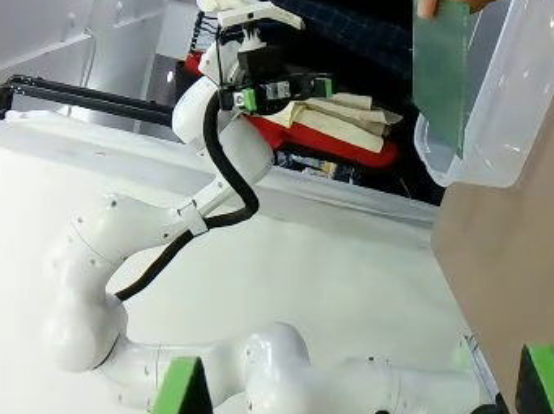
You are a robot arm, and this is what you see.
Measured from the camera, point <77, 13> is 147.7 inches away.
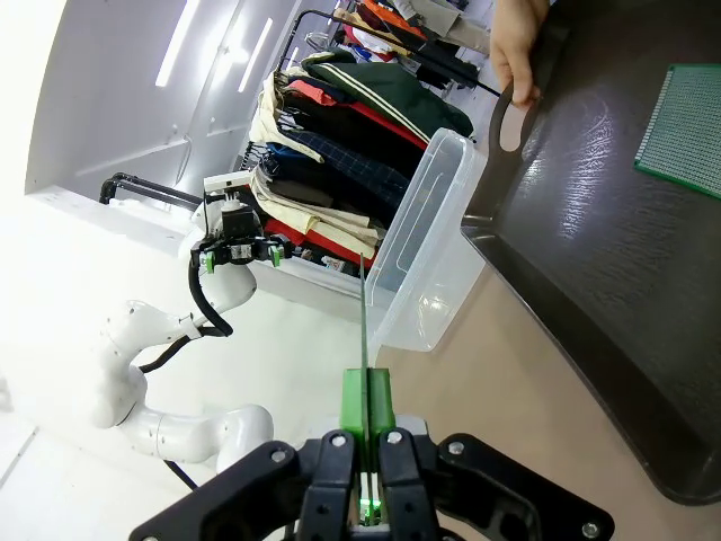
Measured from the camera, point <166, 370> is 78.1 inches away.
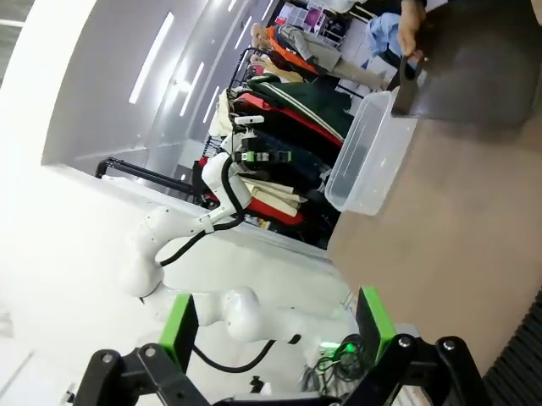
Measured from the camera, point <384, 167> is 27.7 inches away.
